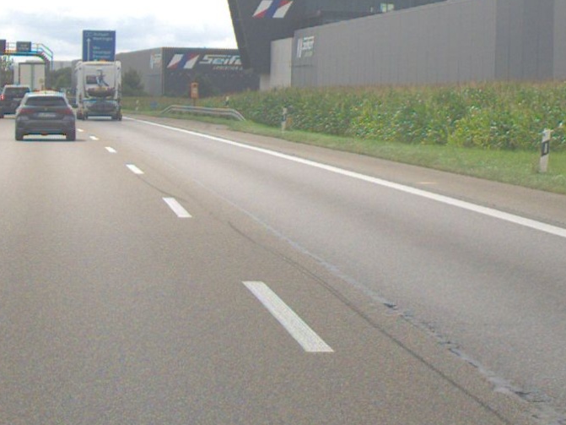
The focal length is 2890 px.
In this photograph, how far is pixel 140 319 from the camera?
19.1 metres

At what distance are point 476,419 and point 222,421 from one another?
3.91 ft

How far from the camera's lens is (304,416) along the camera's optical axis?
44.8 feet

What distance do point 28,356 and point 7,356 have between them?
0.41 feet

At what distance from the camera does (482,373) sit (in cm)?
1586

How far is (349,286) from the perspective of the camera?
22487 millimetres

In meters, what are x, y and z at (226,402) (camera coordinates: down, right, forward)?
(0.92, -0.28, 14.16)

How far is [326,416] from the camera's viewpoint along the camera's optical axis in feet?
44.9

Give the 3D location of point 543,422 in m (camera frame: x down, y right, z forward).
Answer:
(0.97, 1.21, 13.59)

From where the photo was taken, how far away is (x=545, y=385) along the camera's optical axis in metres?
15.2

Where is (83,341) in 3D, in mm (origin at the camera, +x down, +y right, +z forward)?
(774, -1207, 17428)

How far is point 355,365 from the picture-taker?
16.3 meters

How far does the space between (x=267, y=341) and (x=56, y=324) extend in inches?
70.1

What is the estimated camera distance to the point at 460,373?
1584 centimetres

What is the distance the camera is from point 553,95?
78633 mm
